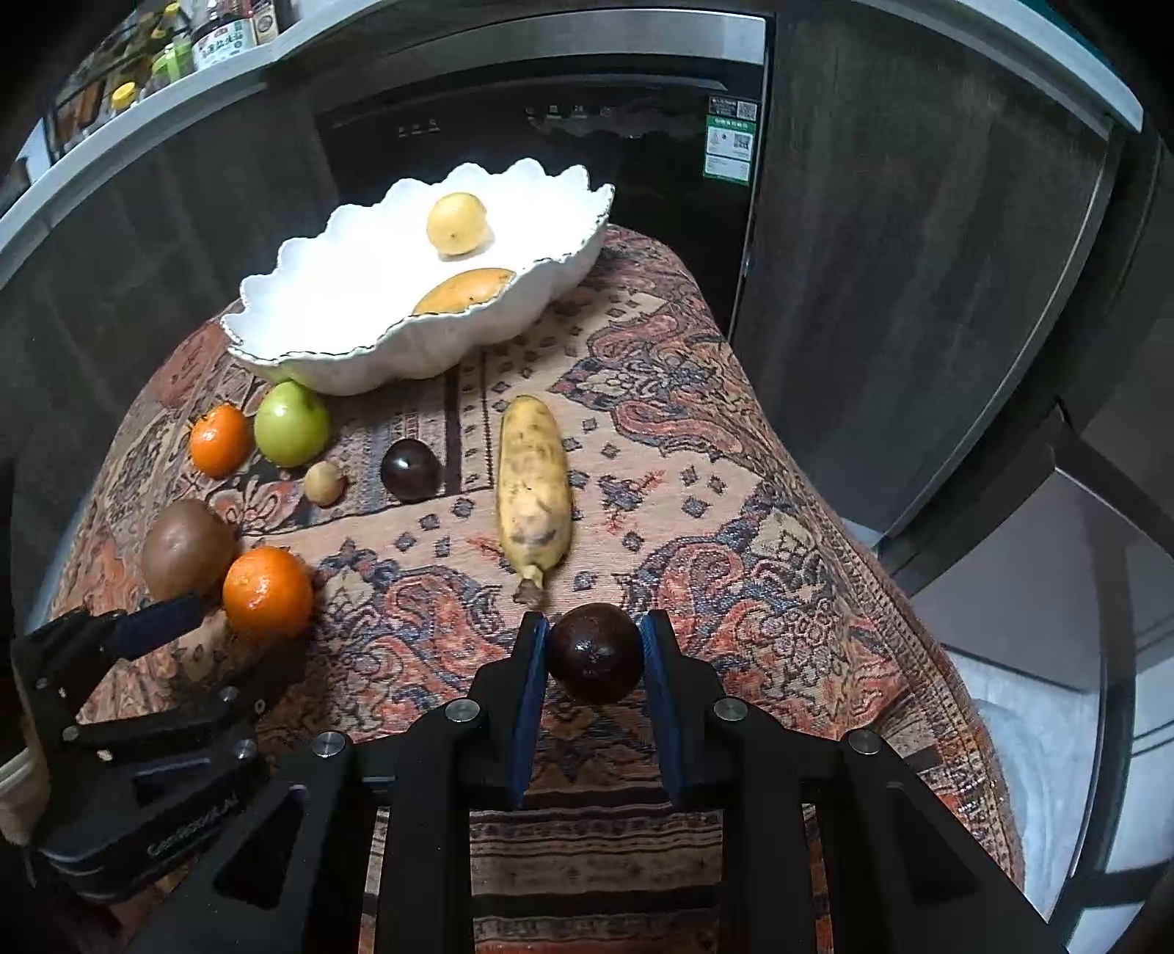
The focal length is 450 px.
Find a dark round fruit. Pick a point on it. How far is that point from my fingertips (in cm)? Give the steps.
Where the fingertips would meet: pixel (596, 629), depth ≈ 12.9 cm
Dark round fruit: pixel (596, 652), depth ≈ 10.5 cm
Forward = object depth - fingertip depth = 10.5 - 12.9 = -2.4 cm
Right of the fingertips ≈ 0.0 cm
Down from the fingertips ≈ -0.1 cm
Straight-line distance = sqrt(forward^2 + right^2 + down^2) = sqrt((-2.4)^2 + 0.0^2 + (-0.1)^2) = 2.4 cm
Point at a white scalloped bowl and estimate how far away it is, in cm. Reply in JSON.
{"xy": [352, 366], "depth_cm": 19.1}
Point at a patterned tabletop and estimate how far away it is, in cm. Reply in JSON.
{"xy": [734, 470], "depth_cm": 20.3}
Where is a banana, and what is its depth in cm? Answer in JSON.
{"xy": [533, 487], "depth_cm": 17.6}
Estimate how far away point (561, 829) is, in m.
0.126
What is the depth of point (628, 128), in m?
0.317
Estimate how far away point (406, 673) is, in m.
0.161
